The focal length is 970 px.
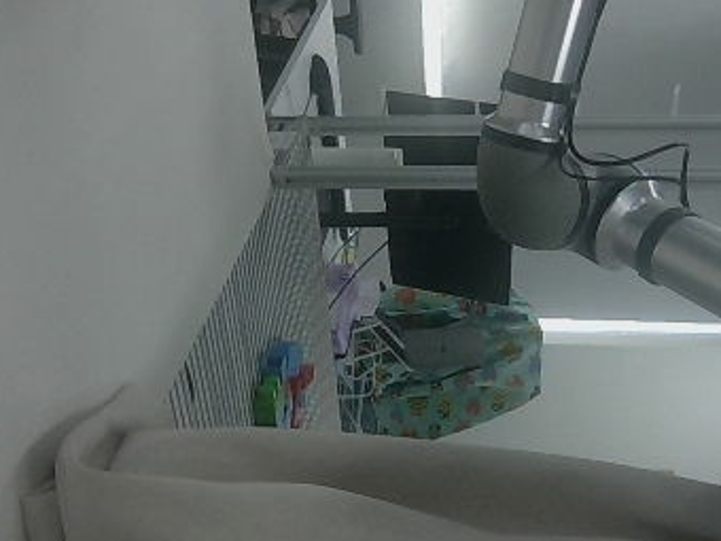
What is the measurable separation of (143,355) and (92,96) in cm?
28.9

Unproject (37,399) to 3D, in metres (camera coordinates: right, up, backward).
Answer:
(-0.272, -0.109, -0.847)

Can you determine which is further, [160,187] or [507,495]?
[160,187]

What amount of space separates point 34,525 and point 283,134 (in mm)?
1108

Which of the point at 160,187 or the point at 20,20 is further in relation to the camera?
the point at 160,187

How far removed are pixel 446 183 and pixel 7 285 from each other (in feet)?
2.936

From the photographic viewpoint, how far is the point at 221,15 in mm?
1351

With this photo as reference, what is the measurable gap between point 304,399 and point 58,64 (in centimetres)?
97.2

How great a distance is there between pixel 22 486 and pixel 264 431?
204 mm

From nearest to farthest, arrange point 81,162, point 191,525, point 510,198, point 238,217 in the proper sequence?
point 191,525
point 81,162
point 510,198
point 238,217

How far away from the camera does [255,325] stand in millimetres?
1522

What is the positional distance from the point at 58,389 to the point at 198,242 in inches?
15.78

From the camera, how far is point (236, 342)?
1.435m

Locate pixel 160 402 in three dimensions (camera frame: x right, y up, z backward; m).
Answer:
(-0.206, -0.136, -1.025)

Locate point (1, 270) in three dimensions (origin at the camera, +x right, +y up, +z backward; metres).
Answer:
(-0.282, 0.000, -0.794)

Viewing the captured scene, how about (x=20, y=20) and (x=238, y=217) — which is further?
(x=238, y=217)

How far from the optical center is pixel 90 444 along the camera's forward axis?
87.1 cm

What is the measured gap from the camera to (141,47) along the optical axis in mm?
1072

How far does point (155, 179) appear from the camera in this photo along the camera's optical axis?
1.115 meters

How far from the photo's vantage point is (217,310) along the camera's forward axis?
1342mm

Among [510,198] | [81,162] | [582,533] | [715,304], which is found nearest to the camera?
[582,533]

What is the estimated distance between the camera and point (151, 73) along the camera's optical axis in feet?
3.608

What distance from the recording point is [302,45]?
2216 mm
